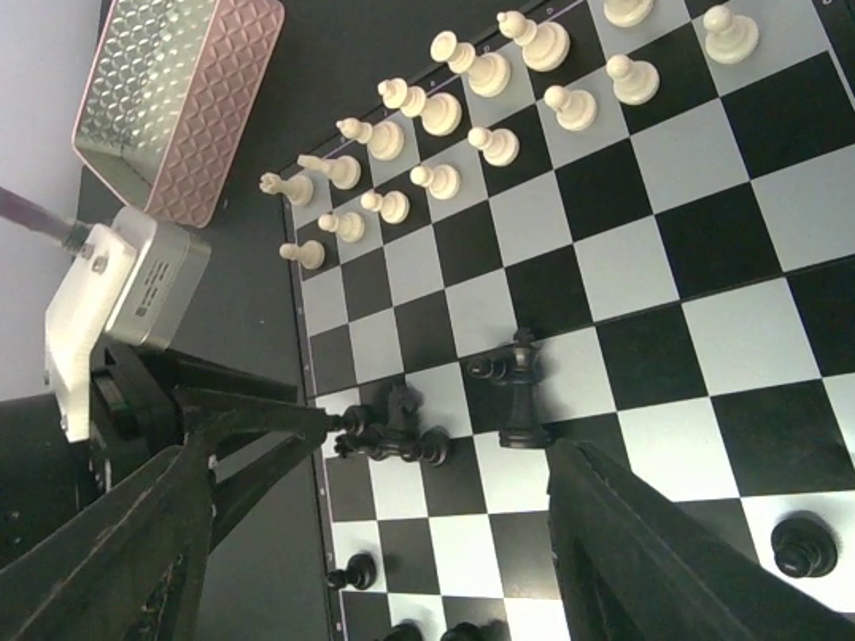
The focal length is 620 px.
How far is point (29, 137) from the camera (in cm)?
68.4
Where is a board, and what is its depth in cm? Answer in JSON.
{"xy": [682, 244], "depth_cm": 21.3}
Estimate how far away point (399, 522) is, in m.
0.283
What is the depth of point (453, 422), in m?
0.269
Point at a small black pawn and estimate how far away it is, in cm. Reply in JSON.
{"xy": [358, 576], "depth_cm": 28.8}
